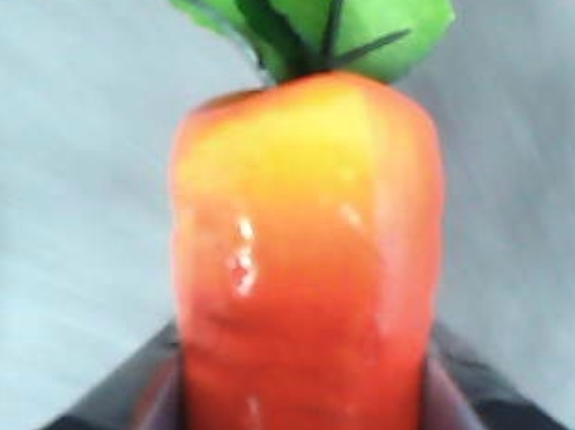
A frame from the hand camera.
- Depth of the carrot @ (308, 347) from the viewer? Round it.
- 0.10 metres
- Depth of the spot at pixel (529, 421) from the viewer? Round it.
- 0.10 metres
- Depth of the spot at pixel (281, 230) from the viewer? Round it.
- 0.10 metres
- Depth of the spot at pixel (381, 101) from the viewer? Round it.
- 0.11 metres
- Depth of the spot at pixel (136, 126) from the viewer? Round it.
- 0.20 metres
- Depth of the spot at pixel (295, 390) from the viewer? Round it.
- 0.11 metres
